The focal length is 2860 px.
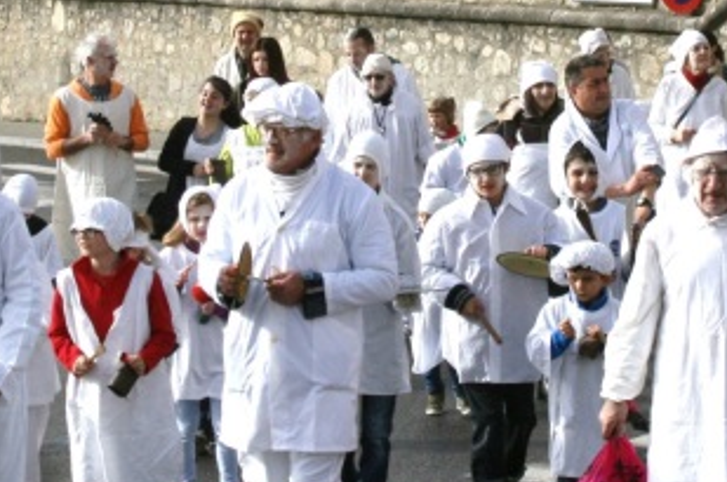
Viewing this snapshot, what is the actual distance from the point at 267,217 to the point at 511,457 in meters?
2.04

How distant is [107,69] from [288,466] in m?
6.21

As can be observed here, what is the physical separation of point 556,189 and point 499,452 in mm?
1660

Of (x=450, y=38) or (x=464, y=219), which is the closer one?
(x=464, y=219)

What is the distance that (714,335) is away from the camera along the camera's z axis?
27.3ft

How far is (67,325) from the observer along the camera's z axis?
9.88m

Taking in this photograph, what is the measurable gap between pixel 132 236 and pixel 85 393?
56 centimetres

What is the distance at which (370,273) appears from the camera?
8.93 m

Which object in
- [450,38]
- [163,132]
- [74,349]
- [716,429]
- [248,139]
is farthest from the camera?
[163,132]

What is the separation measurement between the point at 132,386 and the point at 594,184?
7.45ft

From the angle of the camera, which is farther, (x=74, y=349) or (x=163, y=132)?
(x=163, y=132)

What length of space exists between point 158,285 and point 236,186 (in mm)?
830

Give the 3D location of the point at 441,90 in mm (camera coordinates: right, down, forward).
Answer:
(760, -1474, 27940)

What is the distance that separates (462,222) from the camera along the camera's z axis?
10.8m

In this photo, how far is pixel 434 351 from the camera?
1280cm

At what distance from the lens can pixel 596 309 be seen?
33.3 ft

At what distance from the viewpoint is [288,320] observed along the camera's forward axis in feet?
29.2

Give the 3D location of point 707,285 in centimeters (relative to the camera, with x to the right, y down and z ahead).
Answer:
(101, 13, 834)

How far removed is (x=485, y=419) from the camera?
10.6 meters

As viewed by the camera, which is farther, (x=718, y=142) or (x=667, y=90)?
(x=667, y=90)

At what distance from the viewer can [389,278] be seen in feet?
29.4

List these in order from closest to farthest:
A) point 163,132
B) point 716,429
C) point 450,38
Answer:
1. point 716,429
2. point 450,38
3. point 163,132

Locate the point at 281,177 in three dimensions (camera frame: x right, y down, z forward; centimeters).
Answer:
(-26, -20, 902)
